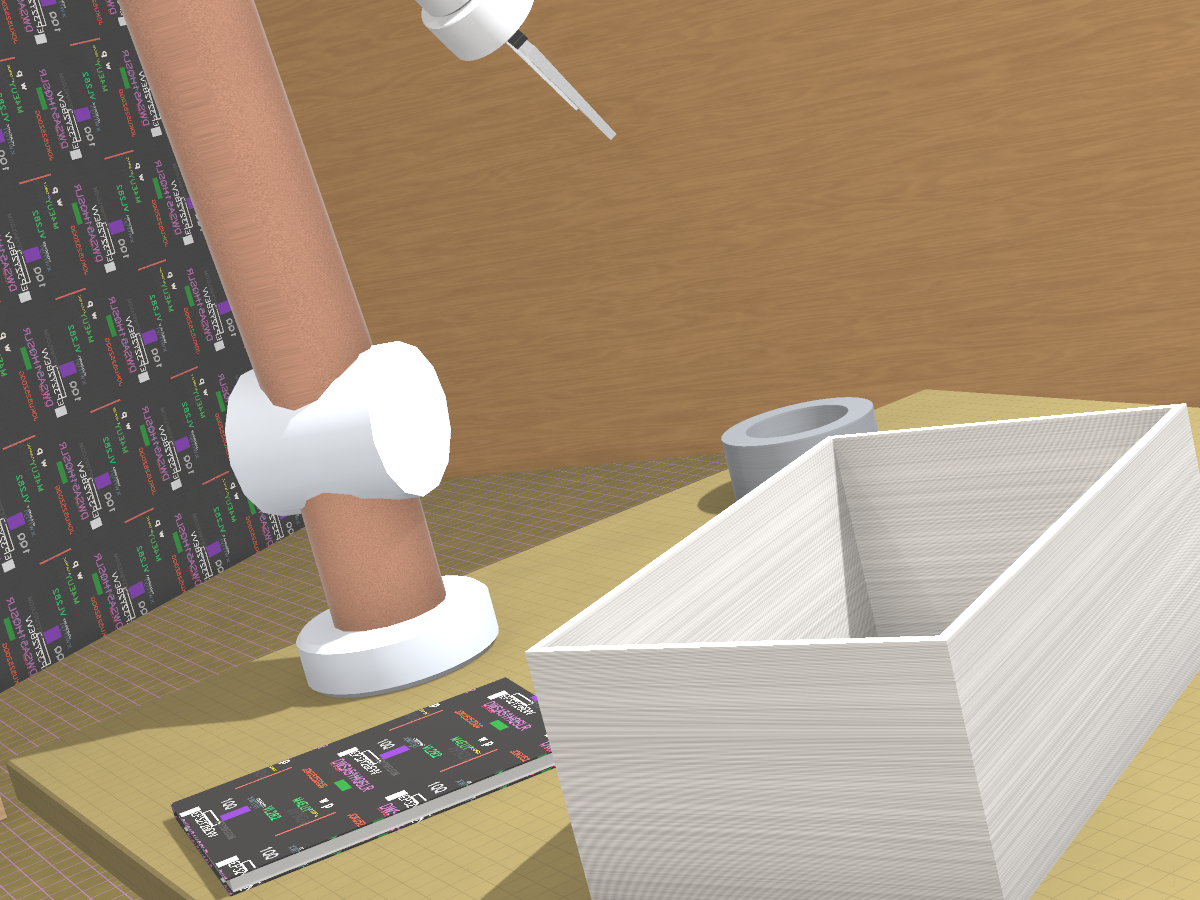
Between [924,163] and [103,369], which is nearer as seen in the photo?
[924,163]

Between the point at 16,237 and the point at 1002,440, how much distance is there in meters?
3.84

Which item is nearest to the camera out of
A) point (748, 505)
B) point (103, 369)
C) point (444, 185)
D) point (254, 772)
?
point (748, 505)

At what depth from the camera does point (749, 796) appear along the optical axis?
2.823 feet

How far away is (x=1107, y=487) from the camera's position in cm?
93.1

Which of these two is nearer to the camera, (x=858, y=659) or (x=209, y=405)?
(x=858, y=659)

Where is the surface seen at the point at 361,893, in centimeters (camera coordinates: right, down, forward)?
(-11.4, 21.3, 99.9)

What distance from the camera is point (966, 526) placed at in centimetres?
110.5

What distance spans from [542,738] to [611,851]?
208 millimetres

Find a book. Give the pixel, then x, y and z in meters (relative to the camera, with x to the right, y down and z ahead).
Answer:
(367, 785), at (-0.124, 0.179, 1.112)

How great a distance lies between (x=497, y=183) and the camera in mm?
5022

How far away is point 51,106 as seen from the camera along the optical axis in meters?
4.70

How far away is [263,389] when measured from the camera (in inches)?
50.66

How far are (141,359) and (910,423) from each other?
3.51 meters

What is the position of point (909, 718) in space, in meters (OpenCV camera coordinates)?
(0.120, 0.104, 0.806)

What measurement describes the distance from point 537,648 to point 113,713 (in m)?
3.36

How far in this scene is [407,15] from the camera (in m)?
5.00

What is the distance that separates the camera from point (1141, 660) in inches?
37.33
